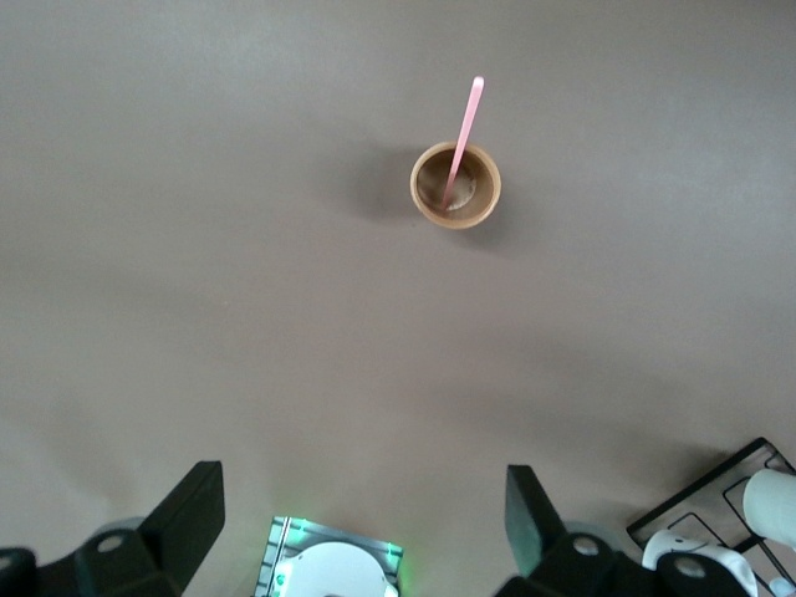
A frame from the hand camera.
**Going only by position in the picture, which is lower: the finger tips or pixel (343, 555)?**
pixel (343, 555)

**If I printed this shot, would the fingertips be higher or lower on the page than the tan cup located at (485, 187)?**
lower

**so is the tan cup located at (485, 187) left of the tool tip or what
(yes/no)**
no

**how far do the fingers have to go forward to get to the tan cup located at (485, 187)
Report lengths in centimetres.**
around 34.0 centimetres

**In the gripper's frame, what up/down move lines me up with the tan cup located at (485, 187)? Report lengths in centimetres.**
up by 13.6 centimetres

